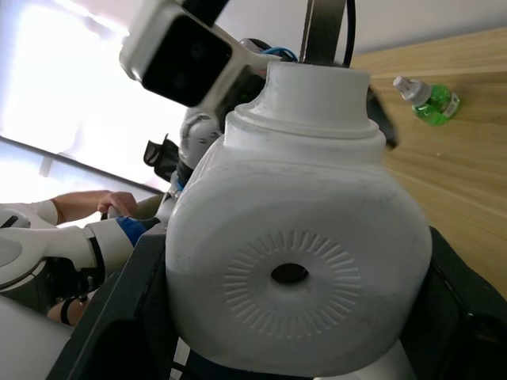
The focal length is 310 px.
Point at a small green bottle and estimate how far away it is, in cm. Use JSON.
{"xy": [436, 103], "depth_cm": 36.5}
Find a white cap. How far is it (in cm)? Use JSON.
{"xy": [416, 91], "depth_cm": 36.2}
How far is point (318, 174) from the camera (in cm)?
6.0
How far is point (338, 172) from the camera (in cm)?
6.1
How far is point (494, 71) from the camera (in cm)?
33.8
